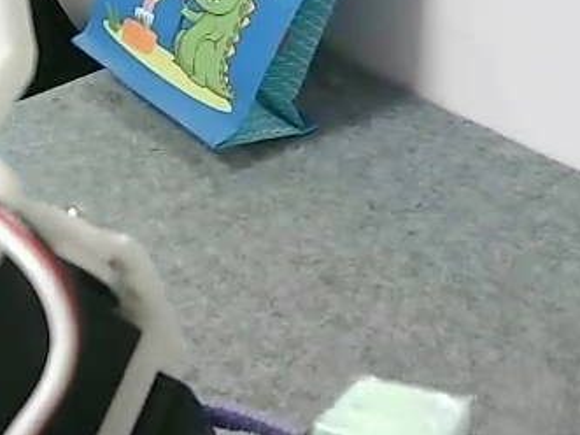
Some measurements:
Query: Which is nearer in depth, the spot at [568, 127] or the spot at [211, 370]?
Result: The spot at [211, 370] sits closer.
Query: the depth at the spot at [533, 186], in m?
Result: It's 0.506 metres away.
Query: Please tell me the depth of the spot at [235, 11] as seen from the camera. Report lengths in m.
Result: It's 0.580 metres away.
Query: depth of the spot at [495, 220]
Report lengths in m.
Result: Depth: 0.481 metres.
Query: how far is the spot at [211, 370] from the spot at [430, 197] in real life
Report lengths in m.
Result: 0.189 metres
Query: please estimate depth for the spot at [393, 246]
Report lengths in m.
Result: Around 0.470 metres.
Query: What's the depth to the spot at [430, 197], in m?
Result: Roughly 0.507 metres.
